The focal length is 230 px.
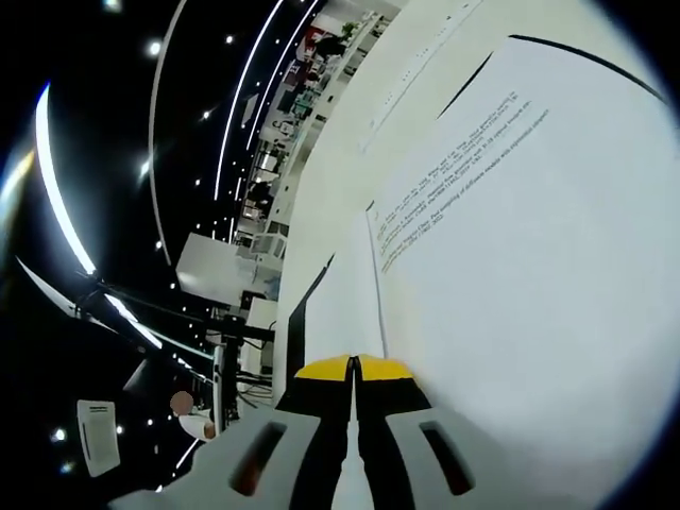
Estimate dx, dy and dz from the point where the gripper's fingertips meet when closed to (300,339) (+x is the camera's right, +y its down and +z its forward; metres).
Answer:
(-0.075, 0.055, 0.182)

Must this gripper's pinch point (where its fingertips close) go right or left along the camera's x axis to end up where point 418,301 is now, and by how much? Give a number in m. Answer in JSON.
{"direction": "right", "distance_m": 0.030}

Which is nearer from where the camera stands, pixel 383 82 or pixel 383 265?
pixel 383 265

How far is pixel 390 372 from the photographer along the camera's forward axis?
0.09 m

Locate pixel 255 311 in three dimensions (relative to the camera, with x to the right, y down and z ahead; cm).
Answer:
(-80.4, 44.8, 177.6)

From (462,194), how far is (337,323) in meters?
0.15

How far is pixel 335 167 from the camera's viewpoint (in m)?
0.38

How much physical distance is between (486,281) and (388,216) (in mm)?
90

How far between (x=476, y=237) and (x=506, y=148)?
1.78 inches

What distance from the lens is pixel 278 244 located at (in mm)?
3131

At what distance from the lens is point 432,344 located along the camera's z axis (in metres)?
0.09

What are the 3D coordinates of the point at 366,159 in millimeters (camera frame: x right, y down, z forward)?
(20, -120, 250)

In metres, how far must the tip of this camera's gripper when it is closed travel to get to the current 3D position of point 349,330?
0.04

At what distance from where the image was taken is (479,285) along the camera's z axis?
0.08 metres

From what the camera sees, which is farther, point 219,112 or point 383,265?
point 219,112

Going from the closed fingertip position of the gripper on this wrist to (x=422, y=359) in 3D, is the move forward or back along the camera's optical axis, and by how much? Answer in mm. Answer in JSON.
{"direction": "back", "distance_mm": 33}

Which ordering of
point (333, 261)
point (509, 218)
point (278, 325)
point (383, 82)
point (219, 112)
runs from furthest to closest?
point (219, 112) → point (278, 325) → point (383, 82) → point (333, 261) → point (509, 218)

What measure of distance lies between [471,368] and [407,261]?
6.8cm

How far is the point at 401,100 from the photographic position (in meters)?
0.20

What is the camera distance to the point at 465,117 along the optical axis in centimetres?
9.9

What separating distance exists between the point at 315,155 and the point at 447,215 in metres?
0.68

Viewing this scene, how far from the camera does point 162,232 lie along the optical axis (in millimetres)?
2811

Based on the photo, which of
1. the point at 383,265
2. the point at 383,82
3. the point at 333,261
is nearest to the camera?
the point at 383,265

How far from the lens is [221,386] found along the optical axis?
13.54 inches

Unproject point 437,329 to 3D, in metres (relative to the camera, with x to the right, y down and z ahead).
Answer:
(0.039, 0.031, 0.090)

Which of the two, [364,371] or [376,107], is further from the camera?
[376,107]

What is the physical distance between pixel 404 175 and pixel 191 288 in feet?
16.88
